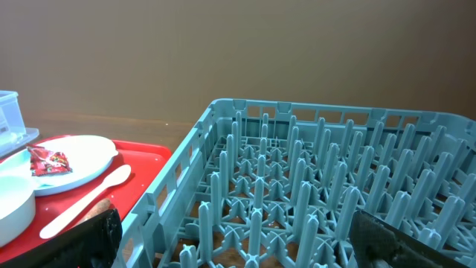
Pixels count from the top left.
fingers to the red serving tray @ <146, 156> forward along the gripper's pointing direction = 349 millimetres
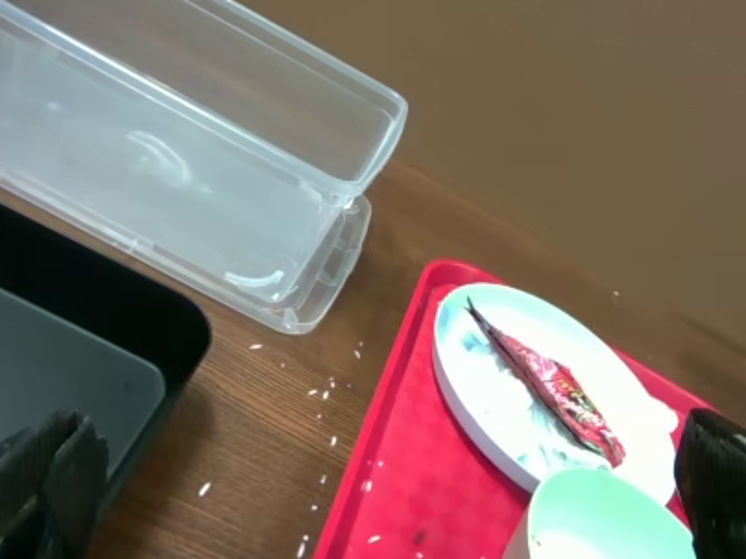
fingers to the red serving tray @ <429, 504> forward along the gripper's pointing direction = 137 millimetres
